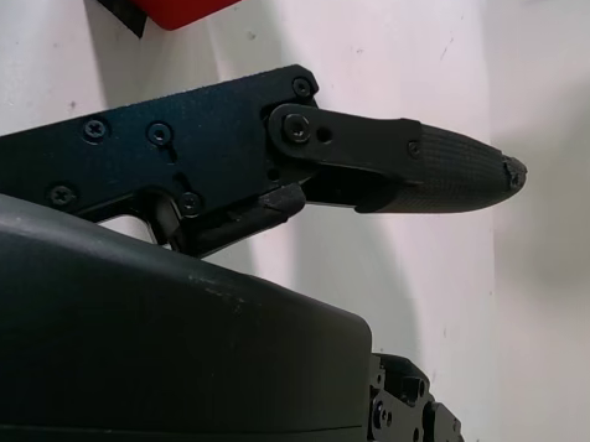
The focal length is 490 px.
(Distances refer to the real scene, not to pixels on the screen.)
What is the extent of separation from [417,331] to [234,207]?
0.267 m

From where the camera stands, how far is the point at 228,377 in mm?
70

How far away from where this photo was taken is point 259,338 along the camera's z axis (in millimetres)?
74

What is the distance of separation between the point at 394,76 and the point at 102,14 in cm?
24.0

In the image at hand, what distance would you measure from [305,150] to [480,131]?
1.537 feet

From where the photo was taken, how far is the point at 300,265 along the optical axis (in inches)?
9.79

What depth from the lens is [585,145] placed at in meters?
0.556

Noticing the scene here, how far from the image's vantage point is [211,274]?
7.1cm

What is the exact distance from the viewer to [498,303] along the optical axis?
1.807 ft

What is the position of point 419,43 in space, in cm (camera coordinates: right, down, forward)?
(10.9, -15.6, 41.5)

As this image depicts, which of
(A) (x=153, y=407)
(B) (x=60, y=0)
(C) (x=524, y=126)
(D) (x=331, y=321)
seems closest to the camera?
(A) (x=153, y=407)

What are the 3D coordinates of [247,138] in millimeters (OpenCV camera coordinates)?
(-9, -15, 89)

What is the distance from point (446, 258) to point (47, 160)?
0.342m

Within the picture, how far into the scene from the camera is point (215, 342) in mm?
69

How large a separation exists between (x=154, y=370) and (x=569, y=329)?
54.2cm

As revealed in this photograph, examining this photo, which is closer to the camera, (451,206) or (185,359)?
(185,359)

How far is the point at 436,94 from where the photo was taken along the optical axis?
42.6cm

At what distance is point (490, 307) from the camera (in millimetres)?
431

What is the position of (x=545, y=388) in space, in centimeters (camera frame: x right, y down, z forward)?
(26.0, 17.4, 49.2)

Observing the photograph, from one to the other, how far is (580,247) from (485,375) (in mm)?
223

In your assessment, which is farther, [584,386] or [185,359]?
[584,386]

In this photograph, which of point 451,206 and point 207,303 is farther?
point 451,206

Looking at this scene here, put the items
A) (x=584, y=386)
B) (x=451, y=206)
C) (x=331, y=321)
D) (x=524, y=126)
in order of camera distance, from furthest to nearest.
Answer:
(x=524, y=126) → (x=584, y=386) → (x=451, y=206) → (x=331, y=321)
